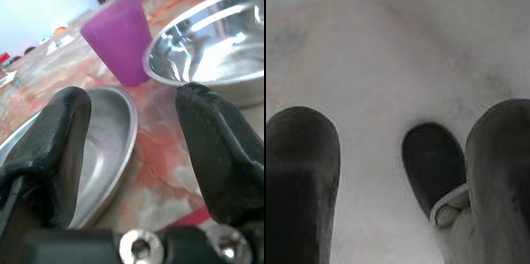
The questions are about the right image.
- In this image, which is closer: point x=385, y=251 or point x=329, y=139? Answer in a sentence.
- That would be point x=329, y=139.
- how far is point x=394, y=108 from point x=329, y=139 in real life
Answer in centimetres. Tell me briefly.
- Roughly 52.2cm.
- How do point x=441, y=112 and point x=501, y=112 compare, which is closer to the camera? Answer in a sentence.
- Point x=501, y=112 is closest.
